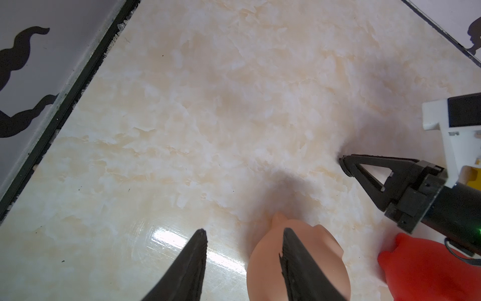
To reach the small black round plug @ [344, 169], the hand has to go right.
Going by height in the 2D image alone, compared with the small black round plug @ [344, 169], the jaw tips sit lower.
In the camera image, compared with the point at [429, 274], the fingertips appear higher.
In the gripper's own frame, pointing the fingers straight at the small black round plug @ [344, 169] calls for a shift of 167 mm right and 70 mm down.
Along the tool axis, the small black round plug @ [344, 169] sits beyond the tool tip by 165 mm.
